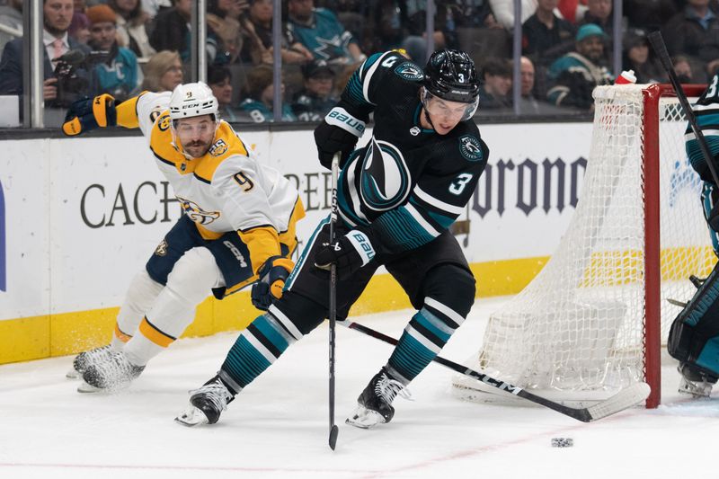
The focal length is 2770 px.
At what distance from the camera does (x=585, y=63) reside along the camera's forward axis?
14.4m

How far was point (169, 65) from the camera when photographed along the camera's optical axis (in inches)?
426

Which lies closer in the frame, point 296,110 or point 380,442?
point 380,442

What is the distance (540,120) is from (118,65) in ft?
10.5

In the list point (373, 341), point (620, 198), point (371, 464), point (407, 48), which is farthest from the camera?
point (407, 48)

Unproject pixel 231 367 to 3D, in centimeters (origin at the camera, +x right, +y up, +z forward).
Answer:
(-35, -35, 750)

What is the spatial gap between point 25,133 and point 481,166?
8.17 ft

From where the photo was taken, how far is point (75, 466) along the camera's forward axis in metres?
6.66

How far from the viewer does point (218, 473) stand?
21.4 feet

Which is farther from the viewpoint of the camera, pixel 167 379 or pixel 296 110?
pixel 296 110

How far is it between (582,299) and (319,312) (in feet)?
4.12

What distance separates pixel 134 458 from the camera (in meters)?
6.80

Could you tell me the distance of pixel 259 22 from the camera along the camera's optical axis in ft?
37.8

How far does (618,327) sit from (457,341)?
7.21ft

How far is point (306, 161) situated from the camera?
37.2 ft

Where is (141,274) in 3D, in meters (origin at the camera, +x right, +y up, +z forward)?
(-0.68, -0.11, 8.63)

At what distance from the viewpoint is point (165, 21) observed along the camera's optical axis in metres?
10.8

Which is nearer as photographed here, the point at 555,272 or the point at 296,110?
the point at 555,272

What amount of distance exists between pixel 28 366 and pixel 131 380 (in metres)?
0.98

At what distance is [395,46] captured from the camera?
12750 millimetres

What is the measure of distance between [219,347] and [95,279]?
0.61 m

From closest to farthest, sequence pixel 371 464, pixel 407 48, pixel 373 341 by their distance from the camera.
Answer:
pixel 371 464 < pixel 373 341 < pixel 407 48

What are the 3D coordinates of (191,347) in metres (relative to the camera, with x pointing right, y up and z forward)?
(-0.62, -0.40, 10.23)
